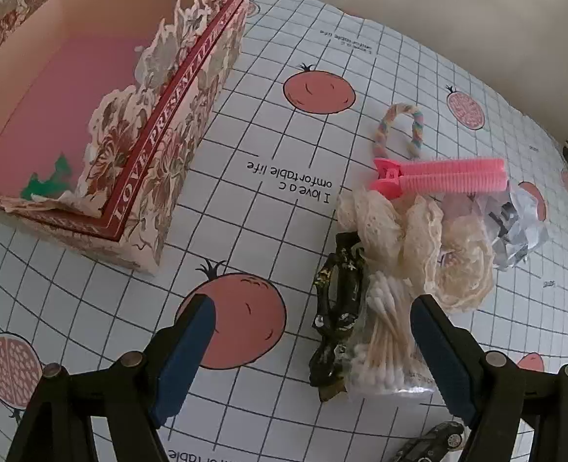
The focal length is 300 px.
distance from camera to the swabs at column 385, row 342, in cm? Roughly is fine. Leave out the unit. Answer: 15
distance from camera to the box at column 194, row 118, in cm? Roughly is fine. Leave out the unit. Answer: 18
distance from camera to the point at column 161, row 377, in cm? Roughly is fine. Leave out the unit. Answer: 7
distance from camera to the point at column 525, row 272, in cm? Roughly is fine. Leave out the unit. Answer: 24
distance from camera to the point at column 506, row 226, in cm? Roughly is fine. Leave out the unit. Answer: 18
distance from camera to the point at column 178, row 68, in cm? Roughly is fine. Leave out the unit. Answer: 13
